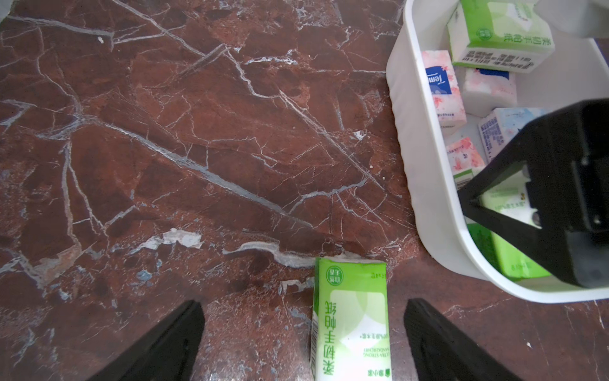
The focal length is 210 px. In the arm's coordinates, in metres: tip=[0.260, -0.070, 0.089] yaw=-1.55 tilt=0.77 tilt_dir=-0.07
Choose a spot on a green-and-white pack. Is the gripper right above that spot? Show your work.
Green-and-white pack: pixel (350, 332)
Where the gripper would land: (294, 287)
Offset right in the image: about 0.036 m
Offset up in the image: about -0.024 m
Image right, in the arm's axes = (cos(yaw), sin(yaw)) = (cos(-1.55), sin(-1.55)) = (0.021, -1.000)
Image up, in the arm's axes = (-sin(yaw), cos(yaw)) = (1.000, 0.021)
Move = offset right * image right + offset up * image up = 0.036 * (0.021, -1.000) + (-0.024) * (1.000, 0.021) = (-0.023, -0.037) m
New position = tip + move = (0.260, -0.070) + (-0.023, -0.037) = (0.237, -0.107) m
Distance to move = sqrt((-0.023)^2 + (-0.037)^2) = 0.044 m
Lined up (within 0.02 m)? 0.044 >= 0.02, so no
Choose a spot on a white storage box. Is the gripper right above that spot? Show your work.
White storage box: pixel (441, 220)
Where the gripper would land: (294, 287)
Offset right in the image: about 0.099 m
Offset up in the image: about 0.044 m
Image right, in the arm's axes = (cos(yaw), sin(yaw)) = (cos(-1.55), sin(-1.55)) = (0.021, -1.000)
Image up, in the arm's axes = (-sin(yaw), cos(yaw)) = (1.000, 0.021)
Move = offset right * image right + offset up * image up = 0.099 * (0.021, -1.000) + 0.044 * (1.000, 0.021) = (0.046, -0.098) m
New position = tip + move = (0.260, -0.070) + (0.046, -0.098) = (0.306, -0.168) m
Distance to move = sqrt(0.046^2 + (-0.098)^2) = 0.108 m
Lined up (within 0.02 m)? 0.108 >= 0.02, so no
